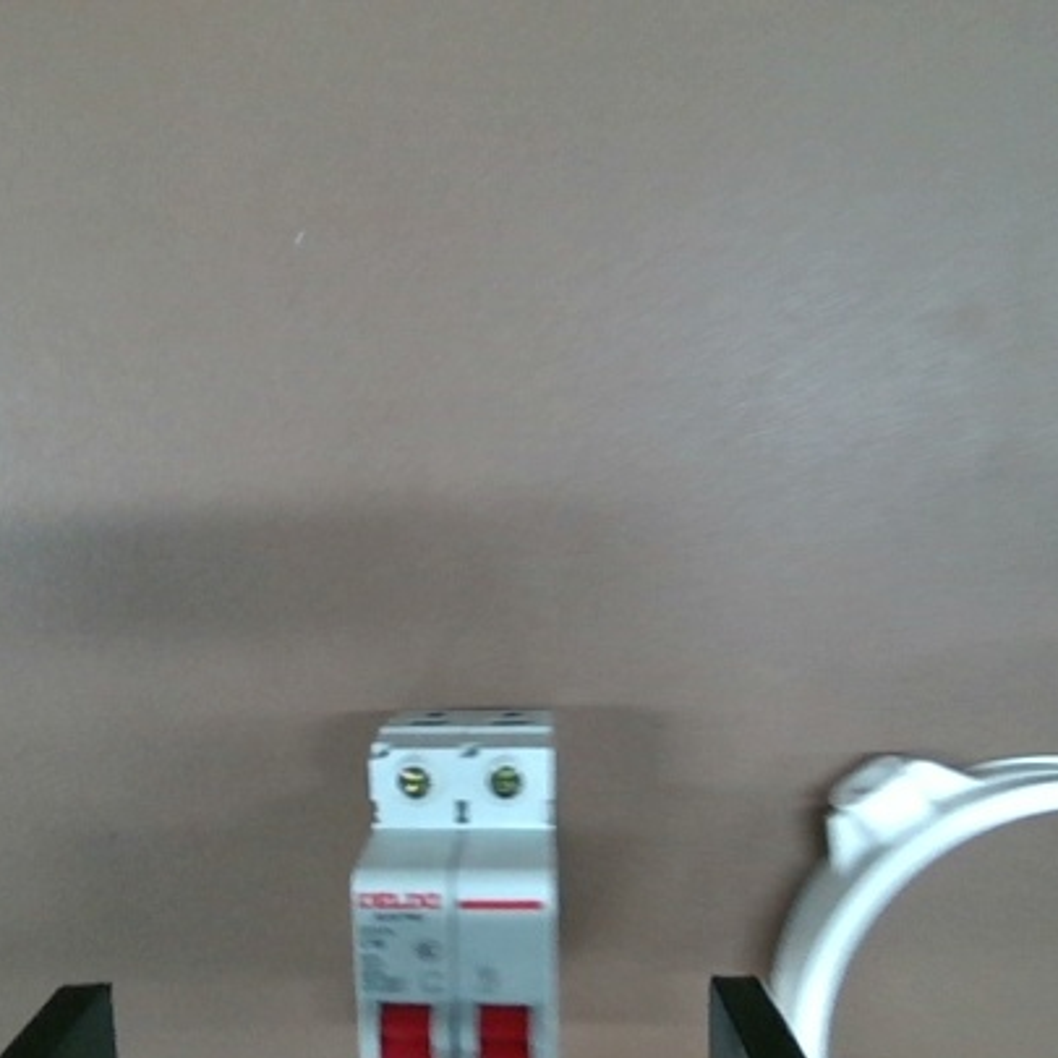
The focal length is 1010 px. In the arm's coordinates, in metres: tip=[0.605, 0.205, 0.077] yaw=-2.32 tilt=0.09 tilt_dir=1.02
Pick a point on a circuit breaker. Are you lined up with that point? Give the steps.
Circuit breaker: pixel (455, 952)
Going straight down, the gripper lands at: (425, 956)
Error right in the picture ≈ 0.006 m
Error up in the picture ≈ 0.001 m
Picture right, in the arm's axes = (cos(yaw), sin(yaw)) = (cos(-2.32), sin(-2.32)) = (-0.681, -0.732)
Picture up, in the arm's axes = (-sin(yaw), cos(yaw)) = (0.732, -0.681)
Move = error right × picture right + error up × picture up = 0.006 × (-0.681, -0.732) + 0.001 × (0.732, -0.681) = (-0.003, -0.005) m
Target = tip + move = (0.605, 0.205) + (-0.003, -0.005) = (0.602, 0.200) m
Length of the move = √((-0.003)² + (-0.005)²) = 0.006 m
Lined up (within 0.02 m)? 0.006 < 0.02, so yes
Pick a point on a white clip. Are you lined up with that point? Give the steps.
White clip: pixel (993, 860)
Going straight down, the gripper lands at: (425, 956)
Error right in the picture ≈ 0.124 m
Error up in the picture ≈ -0.005 m (as if seen from straight overhead; perspective puts the point's pixel above the landing spot)
Picture right, in the arm's axes = (cos(yaw), sin(yaw)) = (cos(-2.32), sin(-2.32)) = (-0.681, -0.732)
Picture up, in the arm's axes = (-sin(yaw), cos(yaw)) = (0.732, -0.681)
Move = error right × picture right + error up × picture up = 0.124 × (-0.681, -0.732) + (-0.005) × (0.732, -0.681) = (-0.088, -0.087) m
Target = tip + move = (0.605, 0.205) + (-0.088, -0.087) = (0.517, 0.118) m
Length of the move = √((-0.088)² + (-0.087)²) = 0.124 m
Lined up (within 0.02 m)? 0.124 ≥ 0.02, so no
